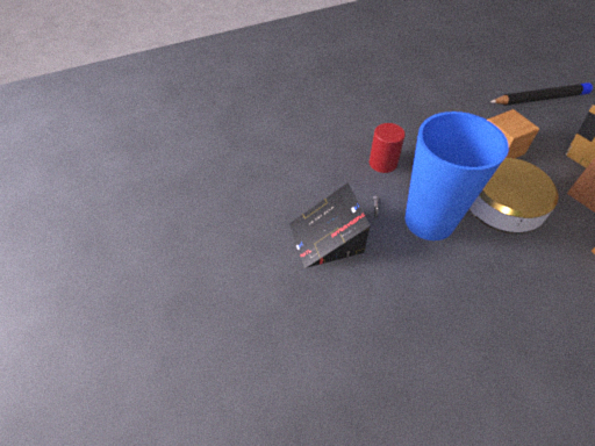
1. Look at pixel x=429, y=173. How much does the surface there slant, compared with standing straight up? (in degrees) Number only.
6
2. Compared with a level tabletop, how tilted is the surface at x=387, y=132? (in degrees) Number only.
0
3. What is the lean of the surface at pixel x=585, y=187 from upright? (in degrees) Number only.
0
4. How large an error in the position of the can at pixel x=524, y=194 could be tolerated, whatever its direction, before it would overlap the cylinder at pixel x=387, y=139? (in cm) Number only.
8
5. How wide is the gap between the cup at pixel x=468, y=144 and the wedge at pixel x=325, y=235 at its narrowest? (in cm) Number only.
5
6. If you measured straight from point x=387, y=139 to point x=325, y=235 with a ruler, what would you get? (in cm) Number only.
13
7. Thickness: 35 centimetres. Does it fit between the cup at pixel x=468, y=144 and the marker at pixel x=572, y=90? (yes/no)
No
